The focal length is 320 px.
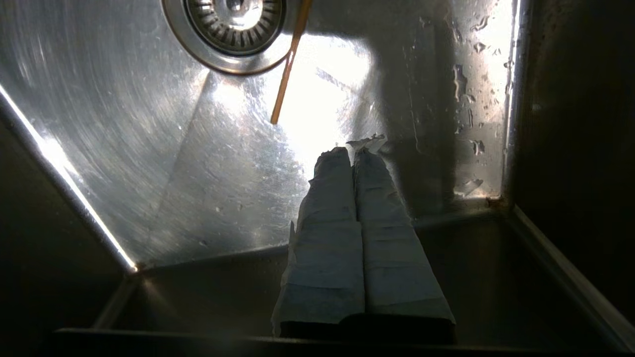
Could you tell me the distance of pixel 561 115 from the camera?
25.2 centimetres

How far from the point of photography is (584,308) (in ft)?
0.831

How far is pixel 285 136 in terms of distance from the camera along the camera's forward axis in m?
0.325

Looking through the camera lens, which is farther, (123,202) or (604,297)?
(123,202)

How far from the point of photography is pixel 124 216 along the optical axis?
0.365m

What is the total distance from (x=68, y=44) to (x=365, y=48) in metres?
0.271

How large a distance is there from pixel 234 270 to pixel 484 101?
1.071ft

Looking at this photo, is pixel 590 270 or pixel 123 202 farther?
pixel 123 202

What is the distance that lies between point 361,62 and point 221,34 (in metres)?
0.130

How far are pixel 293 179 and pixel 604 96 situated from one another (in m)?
0.264

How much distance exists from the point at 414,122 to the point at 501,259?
16.0cm

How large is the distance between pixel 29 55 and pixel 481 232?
0.478 m

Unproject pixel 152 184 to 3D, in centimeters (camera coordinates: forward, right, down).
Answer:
(34.8, -18.1, 0.9)

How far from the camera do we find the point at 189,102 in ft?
1.017

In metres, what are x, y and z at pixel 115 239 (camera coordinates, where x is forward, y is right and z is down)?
(0.377, -0.242, 0.077)

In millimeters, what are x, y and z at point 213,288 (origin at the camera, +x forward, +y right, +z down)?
(364, -119, 130)

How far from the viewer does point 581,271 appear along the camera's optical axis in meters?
0.260

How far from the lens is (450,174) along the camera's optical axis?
33.8cm

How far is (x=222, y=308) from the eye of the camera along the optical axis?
339 mm

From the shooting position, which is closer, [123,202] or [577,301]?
[577,301]

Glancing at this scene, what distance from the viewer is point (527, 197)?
0.317m
